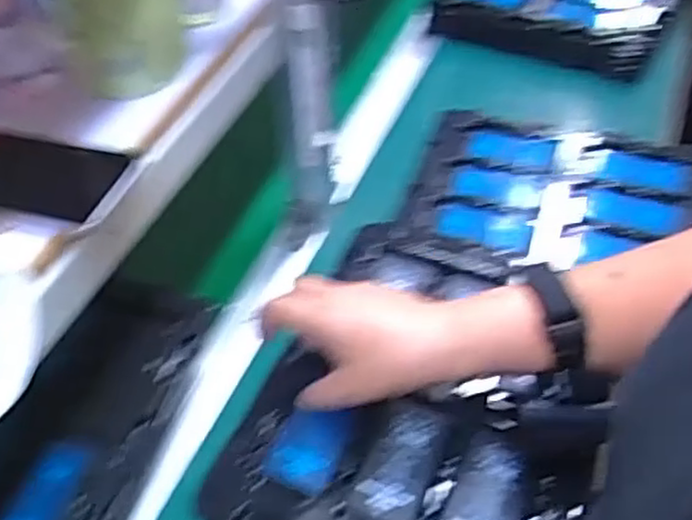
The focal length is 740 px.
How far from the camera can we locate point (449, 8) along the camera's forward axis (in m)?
0.990

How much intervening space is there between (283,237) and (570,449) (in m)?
0.391

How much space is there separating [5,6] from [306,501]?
384 millimetres

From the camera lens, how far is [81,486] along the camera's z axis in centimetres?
49.2

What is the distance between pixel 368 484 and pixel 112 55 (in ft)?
1.079

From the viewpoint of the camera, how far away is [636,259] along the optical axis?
445mm

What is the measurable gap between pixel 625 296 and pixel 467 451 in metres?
0.139

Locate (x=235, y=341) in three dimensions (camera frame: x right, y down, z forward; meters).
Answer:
(-0.106, 0.078, 0.700)

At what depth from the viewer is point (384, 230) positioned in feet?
2.027

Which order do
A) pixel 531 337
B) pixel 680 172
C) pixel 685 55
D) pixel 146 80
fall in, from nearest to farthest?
1. pixel 531 337
2. pixel 146 80
3. pixel 680 172
4. pixel 685 55

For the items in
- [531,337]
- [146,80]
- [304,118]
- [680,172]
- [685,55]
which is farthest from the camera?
[685,55]

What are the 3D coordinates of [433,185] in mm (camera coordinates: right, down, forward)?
(86, -73, 742)

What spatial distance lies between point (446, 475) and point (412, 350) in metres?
0.091

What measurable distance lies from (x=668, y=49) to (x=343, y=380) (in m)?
0.681

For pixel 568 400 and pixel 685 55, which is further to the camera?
pixel 685 55

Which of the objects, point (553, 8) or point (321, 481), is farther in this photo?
point (553, 8)

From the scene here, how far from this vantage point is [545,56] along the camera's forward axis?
0.950 metres

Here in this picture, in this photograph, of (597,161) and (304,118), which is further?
(597,161)

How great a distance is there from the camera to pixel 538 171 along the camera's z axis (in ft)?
2.472

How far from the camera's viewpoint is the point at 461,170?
0.755 metres

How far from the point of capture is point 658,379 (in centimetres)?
27.5

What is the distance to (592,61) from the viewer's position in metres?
0.936

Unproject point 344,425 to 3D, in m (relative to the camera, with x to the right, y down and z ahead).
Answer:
(-0.001, 0.109, 0.485)
